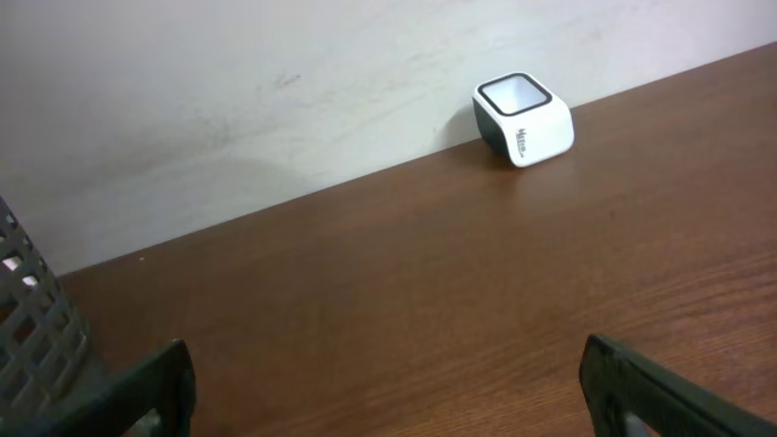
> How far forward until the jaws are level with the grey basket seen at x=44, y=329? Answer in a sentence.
To be level with the grey basket, the gripper must still advance 18.4 cm.
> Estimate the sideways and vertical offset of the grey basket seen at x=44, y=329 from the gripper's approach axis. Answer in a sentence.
It's 29.3 cm to the left and 15.7 cm down in the gripper's frame.
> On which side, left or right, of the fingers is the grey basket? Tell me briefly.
The grey basket is positioned to the gripper's left.
